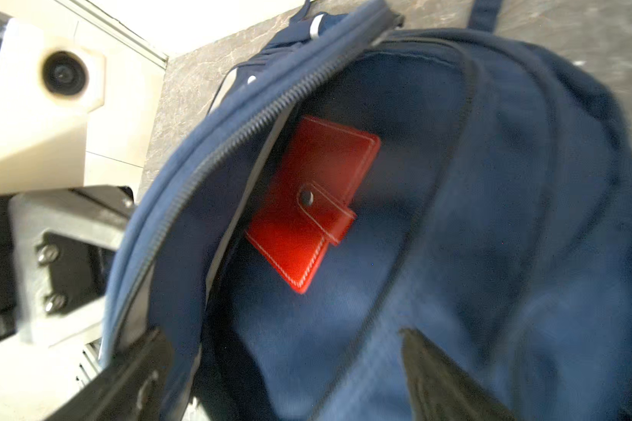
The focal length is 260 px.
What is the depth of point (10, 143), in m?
0.116
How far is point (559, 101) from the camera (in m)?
0.120
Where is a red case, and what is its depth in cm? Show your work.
Pixel: (304, 218)
Edge pixels: (277, 271), (348, 127)
Size in pixels = sqrt((348 - 277)^2 + (271 - 127)^2) = 161 px
True size: about 11.0 cm
Depth = focal length * true size / size in pixels = 260 * 11.0 / 161 = 17.8 cm
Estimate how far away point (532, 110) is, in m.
0.124
